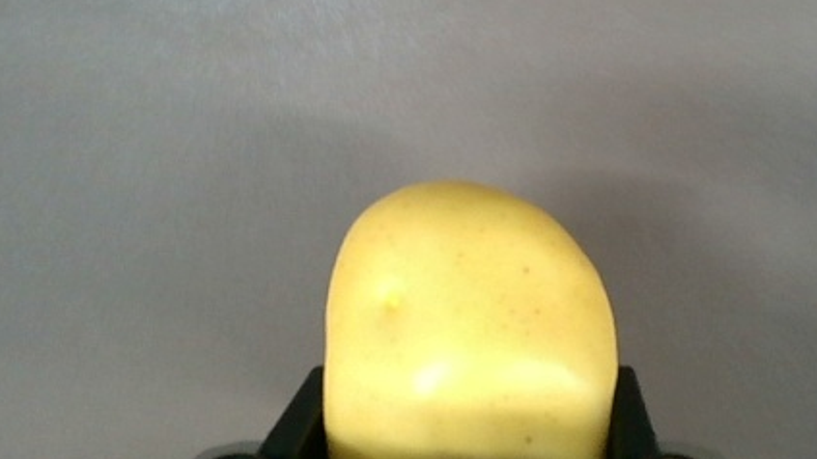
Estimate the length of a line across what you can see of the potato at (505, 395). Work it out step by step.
Physical size ~ 4.8 cm
Edge pixels: (325, 394), (610, 397)
Size in pixels = sqrt((610 - 325)**2 + (397 - 394)**2) = 285 px
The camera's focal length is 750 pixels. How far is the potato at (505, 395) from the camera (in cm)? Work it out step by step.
Distance = focal length * physical size / size in pixels = 750 * 4.8 / 285 = 12.6 cm
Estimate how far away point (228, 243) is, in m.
0.229
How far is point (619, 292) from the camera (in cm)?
22.0
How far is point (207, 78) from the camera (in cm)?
22.4
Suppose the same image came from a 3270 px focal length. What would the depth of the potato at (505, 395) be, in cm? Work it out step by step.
Distance = focal length * physical size / size in pixels = 3270 * 4.8 / 285 = 55.1 cm
